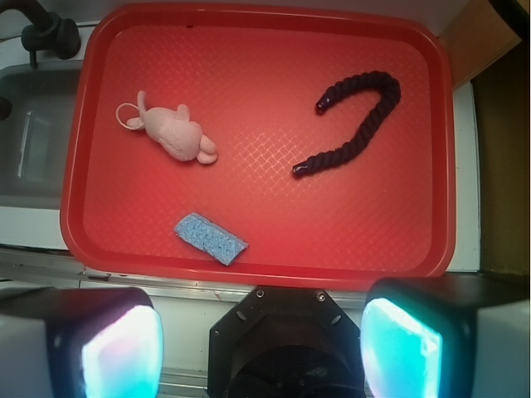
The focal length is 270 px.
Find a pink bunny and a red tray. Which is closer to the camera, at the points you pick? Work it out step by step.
Pink bunny: at (176, 133), depth ≈ 26.7 cm
Red tray: at (250, 20), depth ≈ 31.1 cm
Compare the depths: 26.7 < 31.1
Closer: pink bunny
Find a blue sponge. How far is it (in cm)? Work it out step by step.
Pixel: (209, 237)
Opposite edges: (180, 221), (237, 255)
Size in the image = sqrt((237 - 180)^2 + (255 - 221)^2) = 66 px
Actual size ≈ 6.8 cm
Distance from the camera = focal length * actual size / size in the image = 270 * 6.8 / 66 = 27.8 cm
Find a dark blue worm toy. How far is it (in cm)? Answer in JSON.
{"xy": [372, 124], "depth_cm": 29.3}
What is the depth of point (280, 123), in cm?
30.4
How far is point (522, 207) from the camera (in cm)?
24.5
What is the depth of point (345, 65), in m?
0.31
